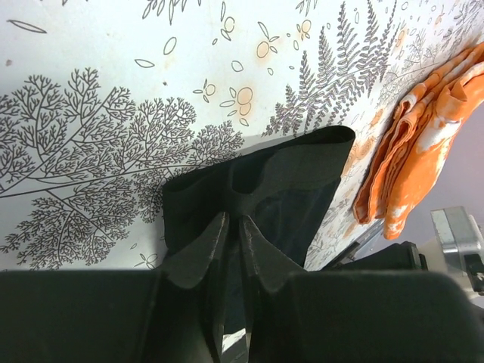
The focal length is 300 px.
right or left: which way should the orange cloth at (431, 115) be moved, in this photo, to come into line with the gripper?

left

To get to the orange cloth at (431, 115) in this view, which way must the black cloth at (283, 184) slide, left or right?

right

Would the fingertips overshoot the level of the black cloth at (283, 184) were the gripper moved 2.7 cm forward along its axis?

No.

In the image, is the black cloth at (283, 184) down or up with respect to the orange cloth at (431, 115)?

down

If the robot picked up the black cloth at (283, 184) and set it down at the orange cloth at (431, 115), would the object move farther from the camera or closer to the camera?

farther

